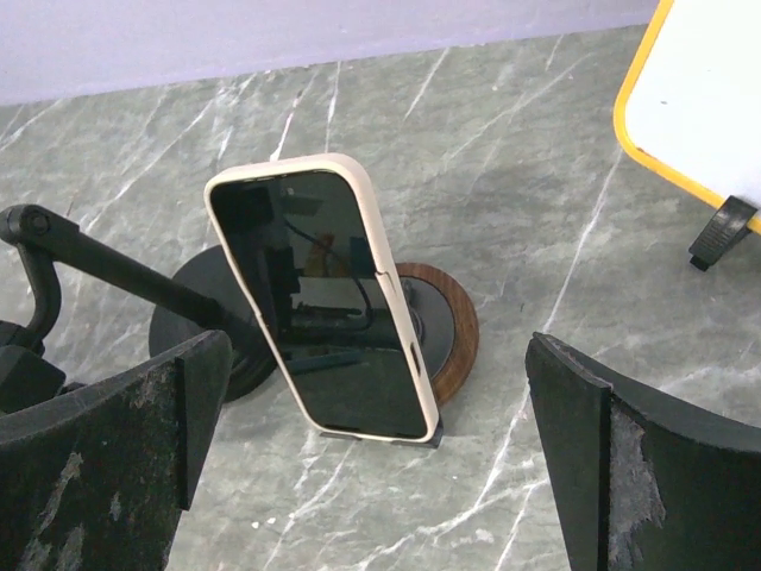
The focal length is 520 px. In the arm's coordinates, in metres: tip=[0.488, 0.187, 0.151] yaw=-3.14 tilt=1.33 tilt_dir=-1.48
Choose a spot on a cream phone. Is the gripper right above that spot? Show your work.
Cream phone: at (294, 214)
Where the gripper would land: (481, 429)
Error right in the picture ≈ -0.045 m
Error up in the picture ≈ 0.066 m
Picture right, in the arm's axes = (cos(yaw), sin(yaw)) = (cos(-3.14), sin(-3.14)) = (-1.000, -0.002)
Picture up, in the arm's axes = (-sin(yaw), cos(yaw)) = (0.002, -1.000)
Move = error right * picture right + error up * picture up = -0.045 * (-1.000, -0.002) + 0.066 * (0.002, -1.000) = (0.045, -0.066) m
New position = tip + move = (0.488, 0.187) + (0.045, -0.066) = (0.533, 0.121) m
Distance to move = sqrt(0.045^2 + (-0.066)^2) = 0.080 m
Lined up (within 0.02 m)? 0.080 >= 0.02, so no
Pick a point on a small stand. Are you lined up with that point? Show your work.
Small stand: at (725, 231)
Where the gripper would land: (481, 429)
Error right in the picture ≈ 0.125 m
Error up in the picture ≈ 0.075 m
Picture right, in the arm's axes = (cos(yaw), sin(yaw)) = (cos(-3.14), sin(-3.14)) = (-1.000, -0.002)
Picture up, in the arm's axes = (-sin(yaw), cos(yaw)) = (0.002, -1.000)
Move = error right * picture right + error up * picture up = 0.125 * (-1.000, -0.002) + 0.075 * (0.002, -1.000) = (-0.125, -0.075) m
New position = tip + move = (0.488, 0.187) + (-0.125, -0.075) = (0.363, 0.112) m
Distance to move = sqrt((-0.125)^2 + (-0.075)^2) = 0.146 m
Lined up (within 0.02 m)? 0.146 >= 0.02, so no
